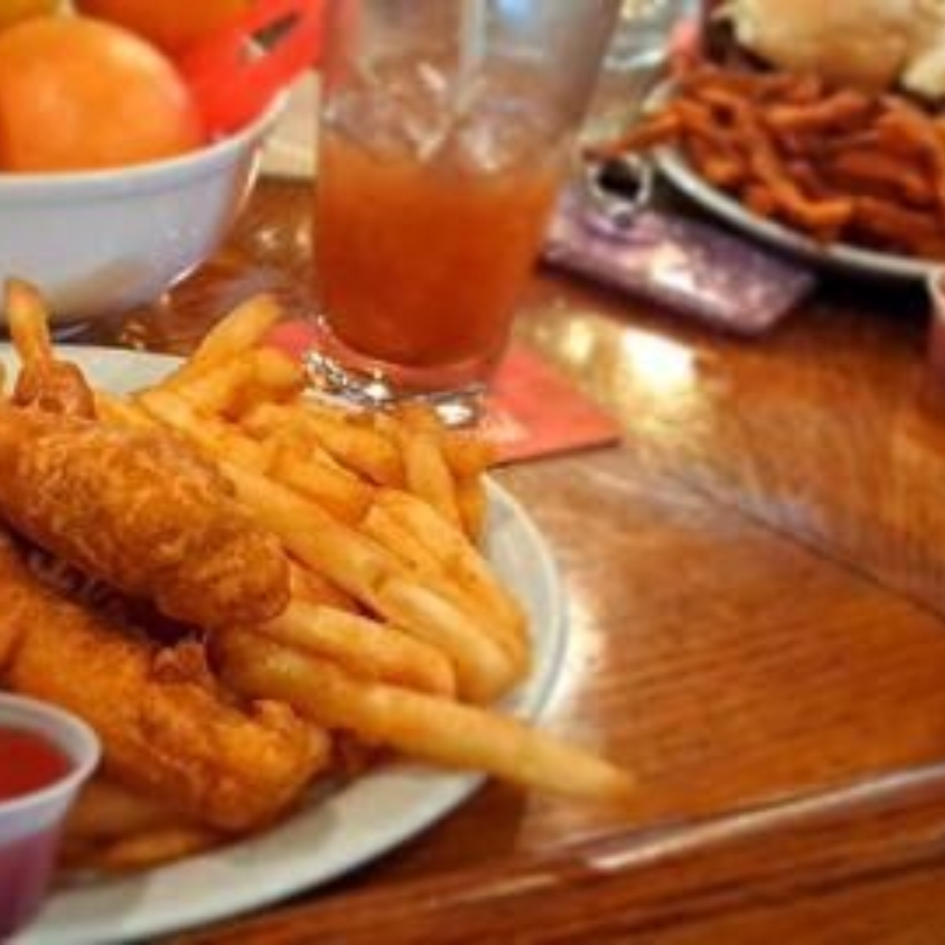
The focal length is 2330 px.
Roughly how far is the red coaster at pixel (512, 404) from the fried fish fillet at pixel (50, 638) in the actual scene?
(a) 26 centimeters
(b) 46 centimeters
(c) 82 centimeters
a
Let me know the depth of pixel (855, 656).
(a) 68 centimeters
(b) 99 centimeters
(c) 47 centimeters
a
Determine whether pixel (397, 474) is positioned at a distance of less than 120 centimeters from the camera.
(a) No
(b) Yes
b
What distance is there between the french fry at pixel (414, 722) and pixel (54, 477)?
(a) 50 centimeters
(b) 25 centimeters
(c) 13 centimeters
c
